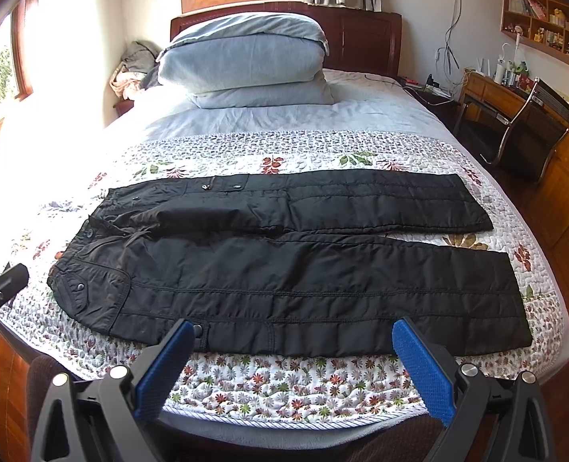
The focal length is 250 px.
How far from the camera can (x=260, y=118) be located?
2.907ft

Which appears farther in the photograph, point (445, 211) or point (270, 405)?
point (445, 211)

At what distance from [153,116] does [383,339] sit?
4.213 feet

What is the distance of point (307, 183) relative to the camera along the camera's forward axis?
53.2 cm

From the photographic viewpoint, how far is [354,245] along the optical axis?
0.397m

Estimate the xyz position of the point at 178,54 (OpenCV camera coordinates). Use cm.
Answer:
(-44.9, -75.5, 76.7)

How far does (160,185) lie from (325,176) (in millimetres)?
412

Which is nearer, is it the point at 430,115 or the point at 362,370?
the point at 362,370

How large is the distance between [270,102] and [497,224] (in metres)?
0.943

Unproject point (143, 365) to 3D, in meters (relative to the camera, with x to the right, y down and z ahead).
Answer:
(-0.053, 0.048, 0.070)

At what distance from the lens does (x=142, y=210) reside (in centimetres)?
48.0

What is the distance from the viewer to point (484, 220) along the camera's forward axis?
0.408 m

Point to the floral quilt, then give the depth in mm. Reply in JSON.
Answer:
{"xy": [278, 380], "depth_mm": 271}

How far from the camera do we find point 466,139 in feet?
3.480

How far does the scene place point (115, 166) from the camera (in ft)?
2.299

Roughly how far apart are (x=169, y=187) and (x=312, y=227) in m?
0.380

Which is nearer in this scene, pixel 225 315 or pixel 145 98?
pixel 225 315

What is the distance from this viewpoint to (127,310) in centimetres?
32.0
